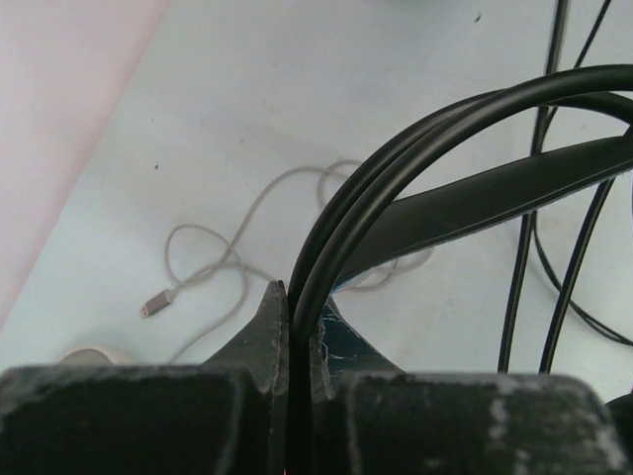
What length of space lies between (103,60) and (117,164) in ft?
0.49

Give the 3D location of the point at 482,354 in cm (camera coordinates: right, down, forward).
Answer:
(14.7, 10.4, 37.8)

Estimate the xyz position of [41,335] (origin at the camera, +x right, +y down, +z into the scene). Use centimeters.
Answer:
(-38.9, 13.9, 58.8)

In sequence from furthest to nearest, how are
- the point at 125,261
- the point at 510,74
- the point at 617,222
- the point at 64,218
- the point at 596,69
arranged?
the point at 64,218
the point at 125,261
the point at 510,74
the point at 617,222
the point at 596,69

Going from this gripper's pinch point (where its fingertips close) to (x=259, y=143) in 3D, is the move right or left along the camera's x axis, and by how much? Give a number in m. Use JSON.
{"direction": "left", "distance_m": 0.065}

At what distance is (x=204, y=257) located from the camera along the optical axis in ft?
1.68

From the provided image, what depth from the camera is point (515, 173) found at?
4.32 inches

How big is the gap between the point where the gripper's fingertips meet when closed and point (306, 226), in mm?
322

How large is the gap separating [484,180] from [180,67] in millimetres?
586

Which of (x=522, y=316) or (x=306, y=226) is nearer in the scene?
(x=522, y=316)

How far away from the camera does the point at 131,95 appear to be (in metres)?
0.62

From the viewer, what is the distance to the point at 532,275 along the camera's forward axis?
14.84 inches

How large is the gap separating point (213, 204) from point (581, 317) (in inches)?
15.84

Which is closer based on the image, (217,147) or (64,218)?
(217,147)

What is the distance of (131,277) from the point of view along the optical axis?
1.803ft

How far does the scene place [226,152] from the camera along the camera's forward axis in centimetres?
53.4

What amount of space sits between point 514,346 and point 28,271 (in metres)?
0.66

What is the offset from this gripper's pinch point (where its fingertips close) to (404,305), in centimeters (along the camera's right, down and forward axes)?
(9.0, 4.7, 26.4)

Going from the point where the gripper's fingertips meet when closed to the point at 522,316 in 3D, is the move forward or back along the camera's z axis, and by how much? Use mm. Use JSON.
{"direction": "forward", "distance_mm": 224}

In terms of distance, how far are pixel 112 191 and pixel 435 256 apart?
1.484 feet

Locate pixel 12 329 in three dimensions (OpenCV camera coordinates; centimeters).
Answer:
(-45.0, 13.5, 61.3)

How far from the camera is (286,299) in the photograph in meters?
0.12

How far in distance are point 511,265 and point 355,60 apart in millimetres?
286

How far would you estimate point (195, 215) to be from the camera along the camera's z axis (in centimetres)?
53.2

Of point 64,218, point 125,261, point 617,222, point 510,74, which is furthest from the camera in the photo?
point 64,218

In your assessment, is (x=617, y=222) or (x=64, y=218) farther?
(x=64, y=218)

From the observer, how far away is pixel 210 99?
56.4 cm
